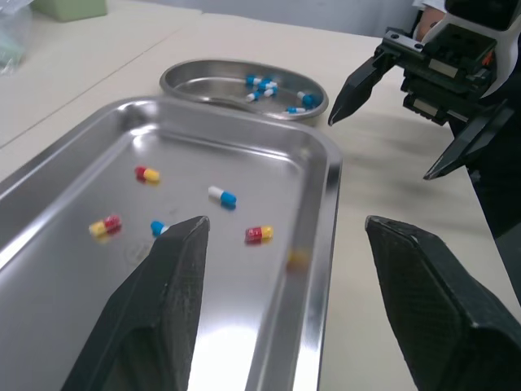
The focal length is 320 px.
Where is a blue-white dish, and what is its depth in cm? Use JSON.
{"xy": [204, 86], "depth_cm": 36.5}
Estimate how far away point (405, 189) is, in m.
0.258
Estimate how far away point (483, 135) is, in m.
0.196
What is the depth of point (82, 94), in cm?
33.6
